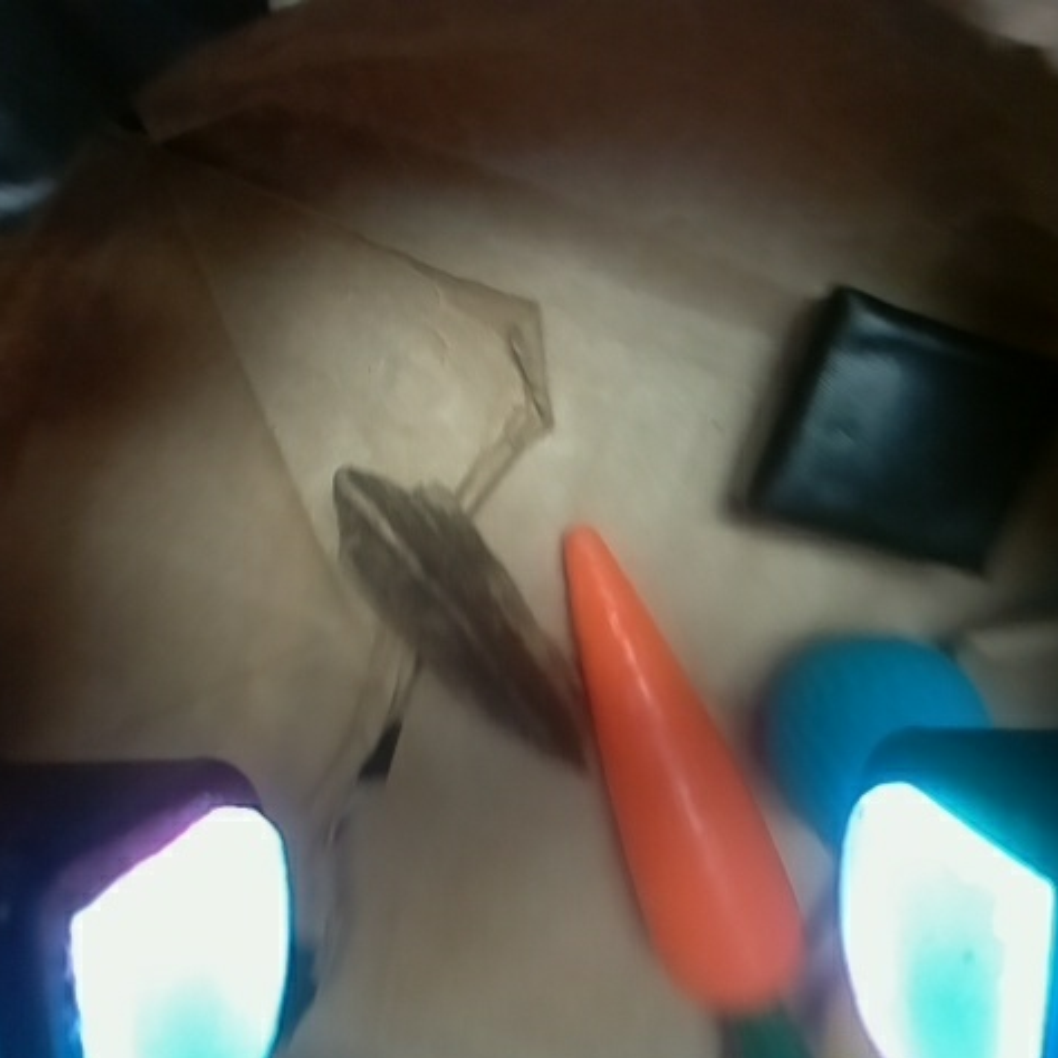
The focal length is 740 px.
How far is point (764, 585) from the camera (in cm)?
15.4
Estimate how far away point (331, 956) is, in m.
0.150
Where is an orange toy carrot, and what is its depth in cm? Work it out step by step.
Position in the image: (666, 782)
Edge pixels: (614, 826), (749, 781)
Size in the image = √((749 - 614)² + (826 - 781)²) = 142 px
Actual size ≈ 2.8 cm
Depth = focal length × actual size / size in the image = 740 × 2.8 / 142 = 14.6 cm
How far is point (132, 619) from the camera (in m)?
0.147
